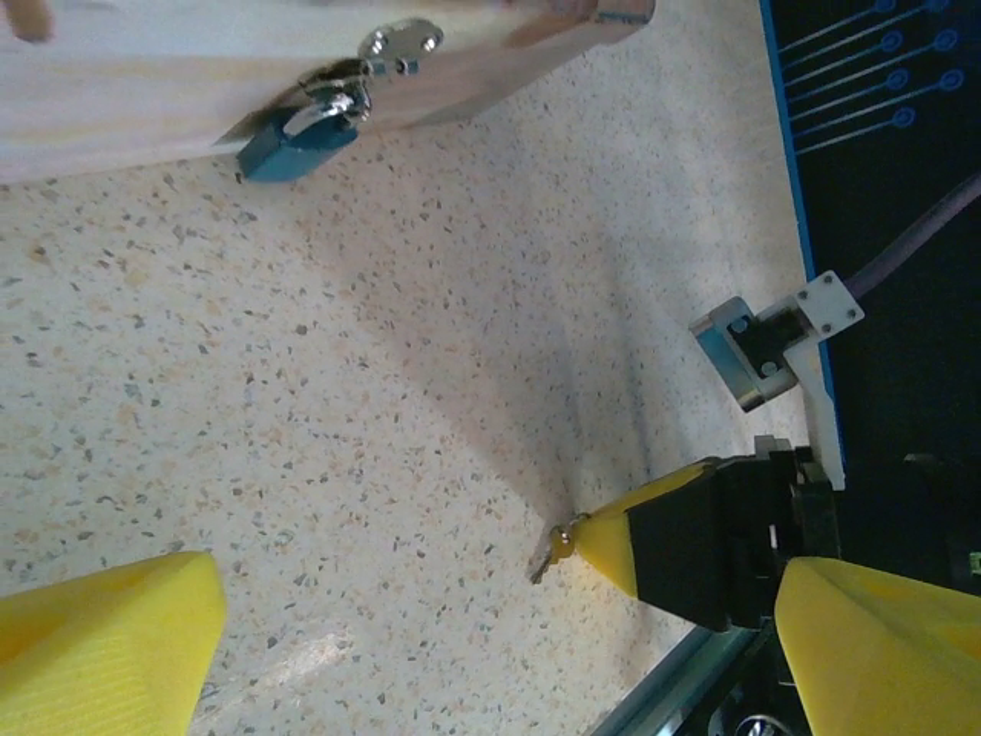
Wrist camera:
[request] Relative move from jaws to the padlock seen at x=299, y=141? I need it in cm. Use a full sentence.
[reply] The gripper-frame move from the fingertips to the padlock seen at x=299, y=141 is 5.0 cm left, 5.6 cm up and 8.9 cm forward.
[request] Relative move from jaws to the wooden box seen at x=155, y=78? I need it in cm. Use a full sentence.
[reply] The gripper-frame move from the fingertips to the wooden box seen at x=155, y=78 is 6.2 cm left, 7.1 cm up and 4.8 cm forward.
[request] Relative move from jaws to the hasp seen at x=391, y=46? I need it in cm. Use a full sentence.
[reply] The gripper-frame move from the fingertips to the hasp seen at x=391, y=46 is 2.3 cm left, 7.6 cm up and 7.3 cm forward.
